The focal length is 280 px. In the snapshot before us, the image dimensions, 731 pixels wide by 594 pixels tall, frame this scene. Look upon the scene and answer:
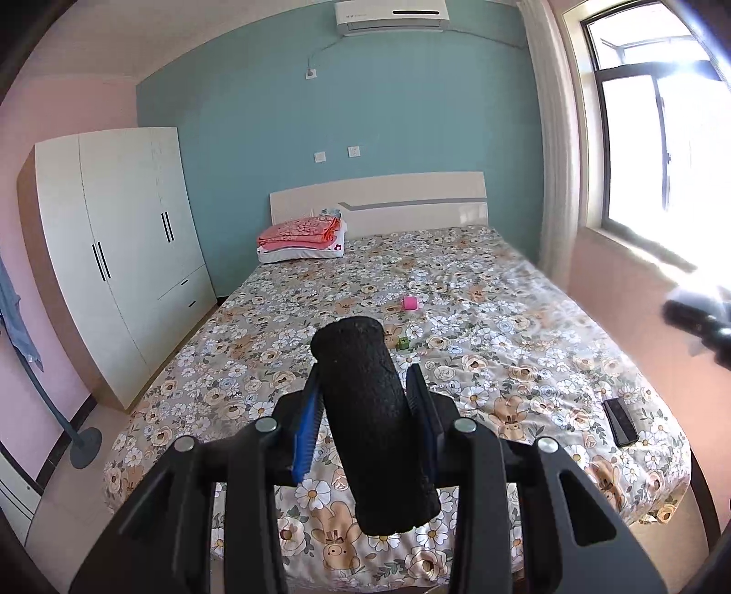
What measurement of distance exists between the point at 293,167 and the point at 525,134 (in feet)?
6.509

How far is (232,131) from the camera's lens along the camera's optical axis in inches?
74.81

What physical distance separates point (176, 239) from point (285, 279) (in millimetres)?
1353

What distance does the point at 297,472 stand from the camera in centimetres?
6.5

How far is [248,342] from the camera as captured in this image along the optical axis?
1081 mm

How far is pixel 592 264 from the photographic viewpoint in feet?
4.932

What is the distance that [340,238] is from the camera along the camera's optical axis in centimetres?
192.5

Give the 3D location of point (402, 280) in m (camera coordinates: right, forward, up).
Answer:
(0.172, 1.423, 0.122)

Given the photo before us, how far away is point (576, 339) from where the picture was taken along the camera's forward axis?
0.782 m

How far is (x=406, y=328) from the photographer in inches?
40.05

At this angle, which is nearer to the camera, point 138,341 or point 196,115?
point 138,341

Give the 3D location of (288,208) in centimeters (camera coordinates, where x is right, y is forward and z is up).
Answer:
(-67.0, 216.9, 79.9)

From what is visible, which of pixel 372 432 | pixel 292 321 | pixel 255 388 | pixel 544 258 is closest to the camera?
pixel 372 432

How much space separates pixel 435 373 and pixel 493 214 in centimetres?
184.9

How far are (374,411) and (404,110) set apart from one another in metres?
2.326

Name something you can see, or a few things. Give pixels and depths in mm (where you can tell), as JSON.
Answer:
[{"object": "dark phone", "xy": [620, 421]}, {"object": "black foam-covered cylinder", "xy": [370, 425], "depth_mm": 90}, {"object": "floral sheet", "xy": [480, 320], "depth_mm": 996}, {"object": "white wardrobe", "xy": [119, 256]}]

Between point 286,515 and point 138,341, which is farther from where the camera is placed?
point 138,341

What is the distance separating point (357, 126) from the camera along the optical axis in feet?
6.206
